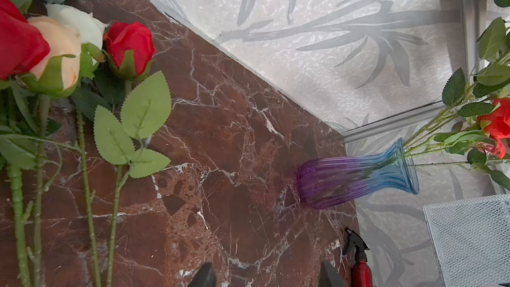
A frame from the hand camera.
If this photo were flipped vertically, top to bottom, would the blue-purple vase located at x=337, y=180 be on the left or right side of the green flower stem located at x=80, y=116?
Answer: right
Would nudging the camera rightward bring the green flower stem located at x=80, y=116 closer to the middle of the view?
Answer: no
